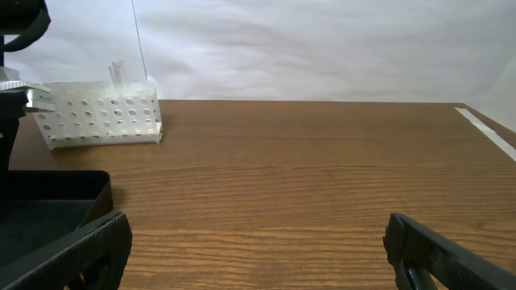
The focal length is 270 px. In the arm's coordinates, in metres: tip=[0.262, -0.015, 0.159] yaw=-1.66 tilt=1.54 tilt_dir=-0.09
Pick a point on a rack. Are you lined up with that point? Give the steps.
Rack: pixel (101, 117)
Where the gripper would land, going straight down: below the picture
Gap right in the picture ≈ -0.253 m
Gap up in the picture ≈ 0.313 m
Picture right, in the arm's axes = (cos(yaw), sin(yaw)) = (cos(-1.66), sin(-1.66)) = (-0.089, -0.996)
Picture up, in the arm's axes = (-sin(yaw), cos(yaw)) = (0.996, -0.089)
Move = gap right × picture right + gap up × picture up = -0.253 × (-0.089, -0.996) + 0.313 × (0.996, -0.089) = (0.334, 0.224) m
New position = tip + move = (0.262, -0.015) + (0.334, 0.224) = (0.596, 0.209) m
Length of the move = √(0.334² + 0.224²) = 0.402 m
Lined up (within 0.02 m)? 0.402 ≥ 0.02, so no
